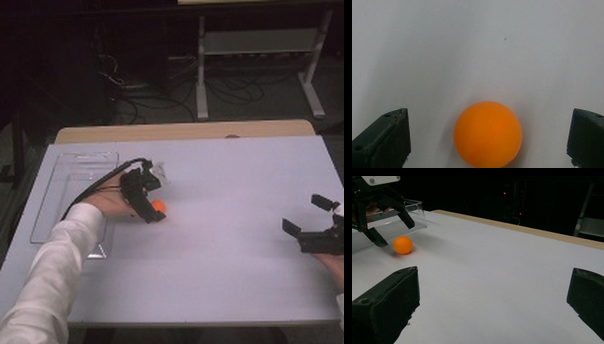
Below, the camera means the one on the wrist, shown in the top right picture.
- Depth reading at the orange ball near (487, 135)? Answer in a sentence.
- Along the camera's viewing axis, the orange ball near (487, 135) is 114 millimetres out.
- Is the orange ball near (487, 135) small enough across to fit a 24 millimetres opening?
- Nope.
